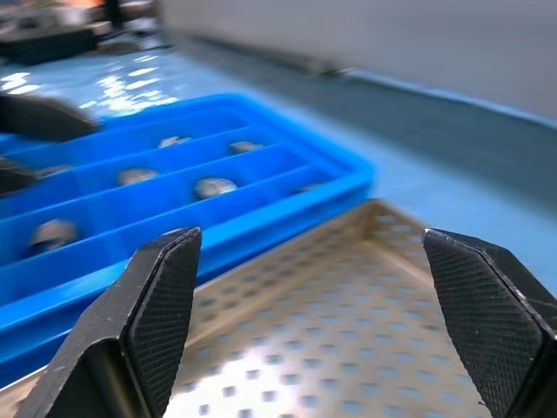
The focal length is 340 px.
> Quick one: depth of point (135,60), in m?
0.836 m
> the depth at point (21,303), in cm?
14.2 cm
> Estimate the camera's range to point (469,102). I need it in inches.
20.7 in
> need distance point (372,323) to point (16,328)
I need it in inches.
7.1 in
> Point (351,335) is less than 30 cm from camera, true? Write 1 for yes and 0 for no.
1
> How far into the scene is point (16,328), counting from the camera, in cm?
14.1 cm
